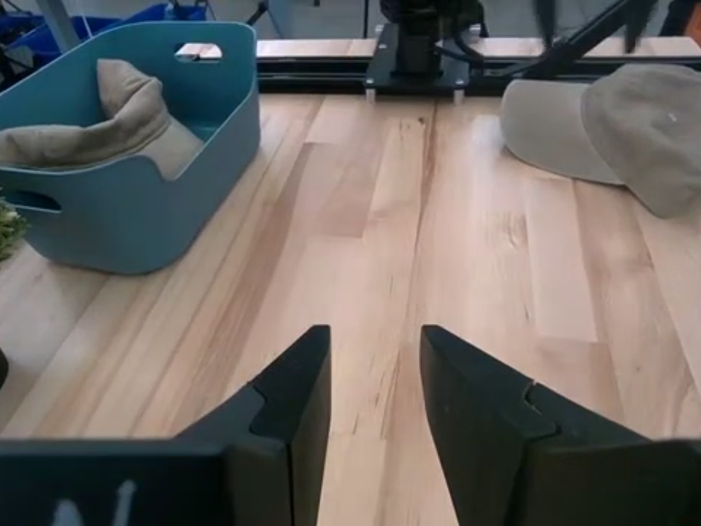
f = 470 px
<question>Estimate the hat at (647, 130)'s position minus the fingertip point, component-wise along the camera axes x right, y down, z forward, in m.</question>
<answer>(0.270, -0.142, 0.310)</answer>
